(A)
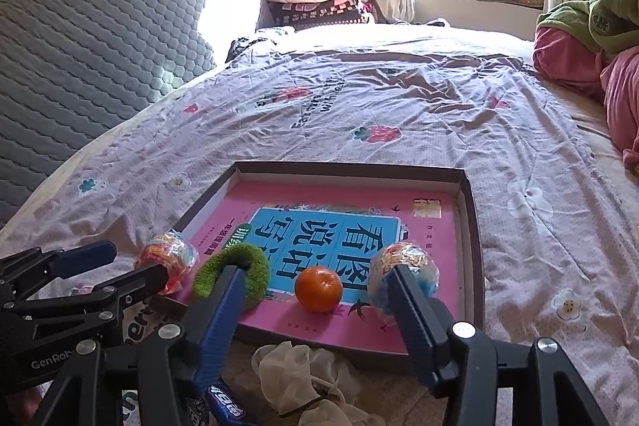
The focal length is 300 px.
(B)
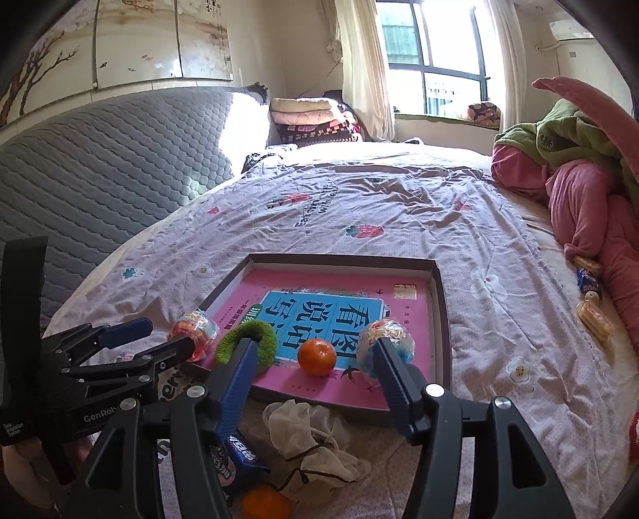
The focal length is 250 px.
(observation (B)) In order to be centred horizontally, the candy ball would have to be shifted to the right.
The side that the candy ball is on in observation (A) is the left.
